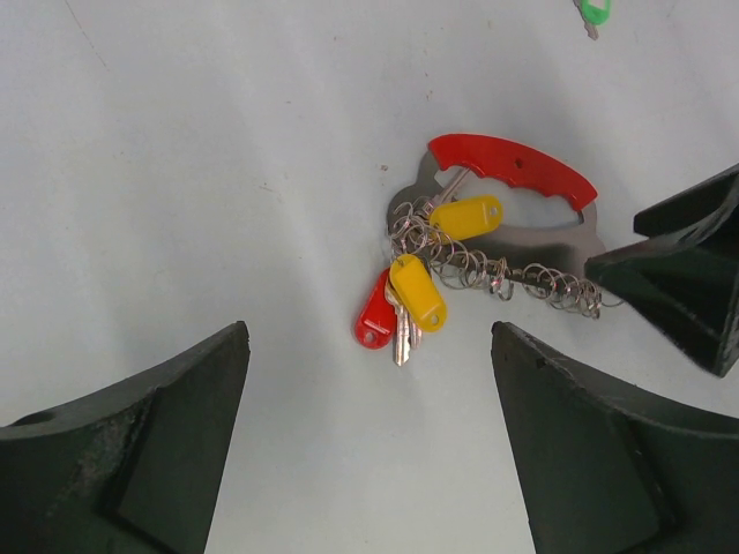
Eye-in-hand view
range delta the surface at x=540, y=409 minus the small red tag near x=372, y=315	-14.2 centimeters.
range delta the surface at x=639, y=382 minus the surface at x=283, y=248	4.0 centimeters.
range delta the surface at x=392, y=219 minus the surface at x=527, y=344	14.3 centimeters.
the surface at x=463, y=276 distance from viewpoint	27.0 centimeters.
